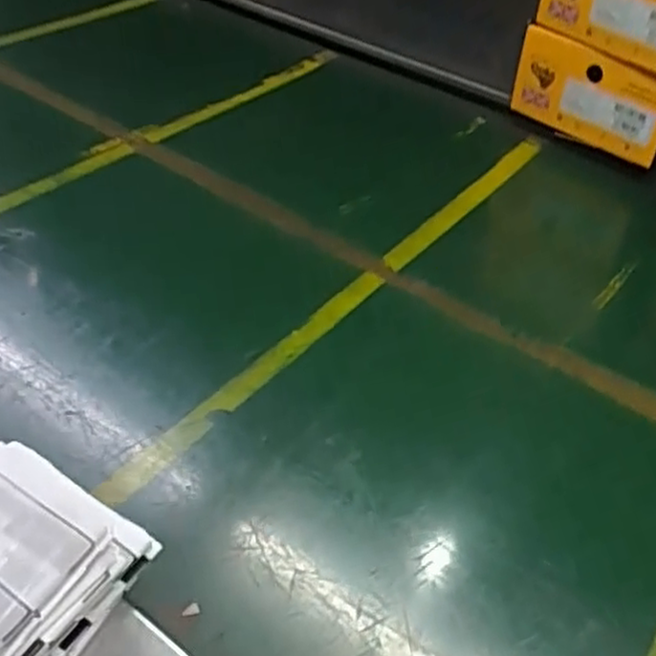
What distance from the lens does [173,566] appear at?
45.5cm

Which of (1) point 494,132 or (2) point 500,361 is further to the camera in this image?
(1) point 494,132

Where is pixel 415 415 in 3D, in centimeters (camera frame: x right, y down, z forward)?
(7.0, 7.0, 56.8)

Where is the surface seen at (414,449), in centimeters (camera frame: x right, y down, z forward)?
(6.6, 9.2, 54.1)

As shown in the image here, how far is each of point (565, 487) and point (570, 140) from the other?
52.4 centimetres

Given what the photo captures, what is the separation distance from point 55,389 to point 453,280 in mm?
392

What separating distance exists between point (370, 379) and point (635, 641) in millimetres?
272

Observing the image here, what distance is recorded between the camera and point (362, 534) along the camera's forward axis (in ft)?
1.59

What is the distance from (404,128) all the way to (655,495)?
0.71 m

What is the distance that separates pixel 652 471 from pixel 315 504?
0.844 feet

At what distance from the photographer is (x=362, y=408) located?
22.63 inches

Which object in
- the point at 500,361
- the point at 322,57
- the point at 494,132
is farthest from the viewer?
the point at 322,57

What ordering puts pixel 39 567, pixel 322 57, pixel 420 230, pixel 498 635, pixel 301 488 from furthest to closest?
pixel 322 57 → pixel 420 230 → pixel 301 488 → pixel 498 635 → pixel 39 567

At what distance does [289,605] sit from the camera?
44.6 cm

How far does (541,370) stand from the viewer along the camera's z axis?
600 millimetres

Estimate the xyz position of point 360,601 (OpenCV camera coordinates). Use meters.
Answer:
(0.020, 0.171, 0.448)

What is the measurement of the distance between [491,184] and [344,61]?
34.8 centimetres

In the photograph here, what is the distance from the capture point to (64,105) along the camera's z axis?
921mm

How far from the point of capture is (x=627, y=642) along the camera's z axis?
435 millimetres

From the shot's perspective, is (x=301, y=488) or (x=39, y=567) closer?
(x=39, y=567)

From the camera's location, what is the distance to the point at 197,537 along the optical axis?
0.48 metres

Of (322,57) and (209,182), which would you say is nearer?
(209,182)

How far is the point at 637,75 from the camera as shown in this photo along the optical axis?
30.56 inches
